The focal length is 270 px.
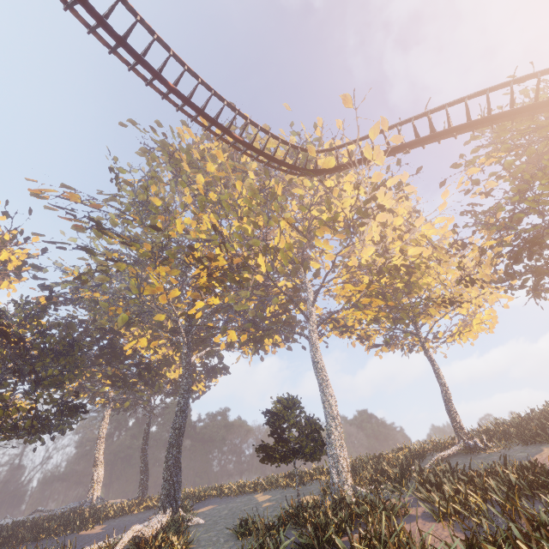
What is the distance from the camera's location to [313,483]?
22.5 m

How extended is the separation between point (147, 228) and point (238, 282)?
9224 millimetres

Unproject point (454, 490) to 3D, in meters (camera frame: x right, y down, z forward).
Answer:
(8.07, 9.68, 12.32)

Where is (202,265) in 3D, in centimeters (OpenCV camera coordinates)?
(-581, -73, 2227)

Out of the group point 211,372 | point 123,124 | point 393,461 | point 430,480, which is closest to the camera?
point 430,480

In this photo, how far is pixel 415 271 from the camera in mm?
22172

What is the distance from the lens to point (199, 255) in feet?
76.3

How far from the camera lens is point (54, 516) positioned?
2822cm

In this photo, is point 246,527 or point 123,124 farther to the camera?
point 123,124

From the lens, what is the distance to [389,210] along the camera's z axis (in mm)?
22078

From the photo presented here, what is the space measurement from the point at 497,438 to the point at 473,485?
933cm

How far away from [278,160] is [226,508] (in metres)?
26.8

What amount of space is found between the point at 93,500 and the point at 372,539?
4008 centimetres

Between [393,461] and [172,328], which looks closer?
[393,461]

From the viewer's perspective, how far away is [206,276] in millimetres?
23812

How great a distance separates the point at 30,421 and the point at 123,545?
13112 mm

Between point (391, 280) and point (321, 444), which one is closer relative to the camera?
point (321, 444)

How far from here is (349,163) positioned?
20047 millimetres

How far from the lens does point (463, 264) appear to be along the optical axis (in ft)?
68.8

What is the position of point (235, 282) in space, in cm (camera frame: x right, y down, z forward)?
(-370, 77, 2603)

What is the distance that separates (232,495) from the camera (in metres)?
25.8

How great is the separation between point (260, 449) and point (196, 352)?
79.4 feet

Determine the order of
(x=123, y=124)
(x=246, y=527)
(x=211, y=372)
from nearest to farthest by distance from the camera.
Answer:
(x=246, y=527), (x=123, y=124), (x=211, y=372)
